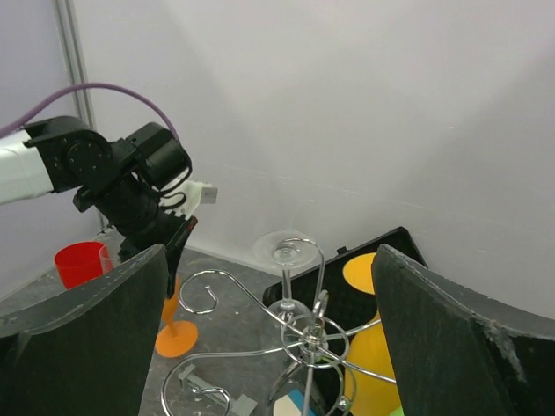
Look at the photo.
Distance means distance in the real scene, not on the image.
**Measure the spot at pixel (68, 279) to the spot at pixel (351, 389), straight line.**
I'd say 52.9 centimetres.

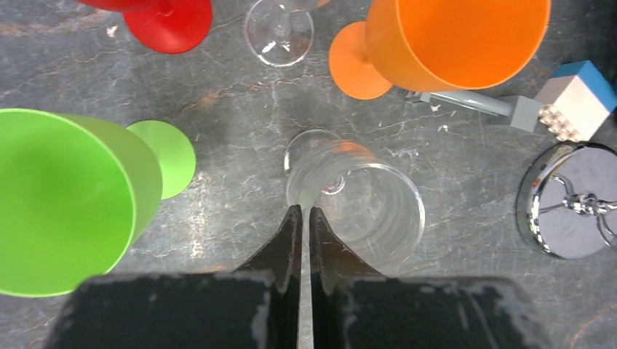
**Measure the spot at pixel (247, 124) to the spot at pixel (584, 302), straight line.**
I'd say 49.5 centimetres.

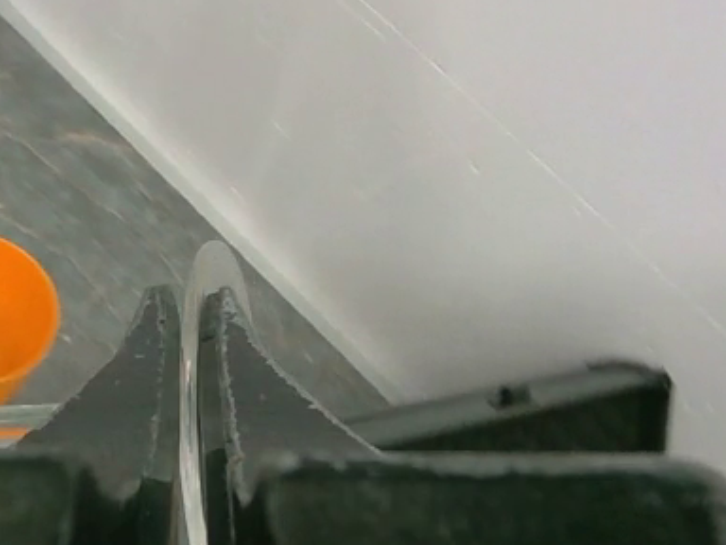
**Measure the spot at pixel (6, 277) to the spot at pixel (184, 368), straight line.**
I'd say 34.0 centimetres.

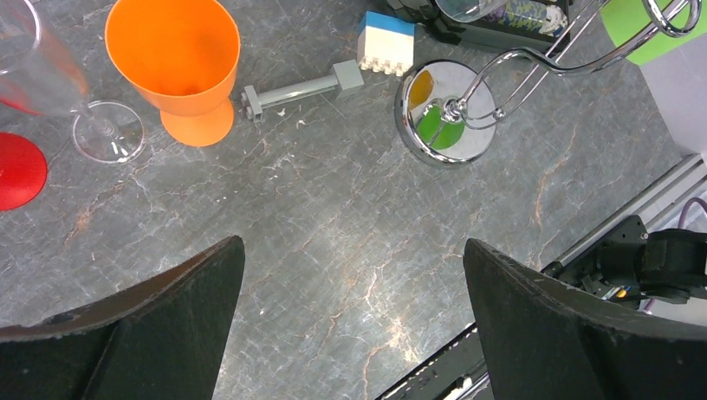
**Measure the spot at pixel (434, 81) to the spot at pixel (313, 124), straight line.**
I'd say 16.8 centimetres.

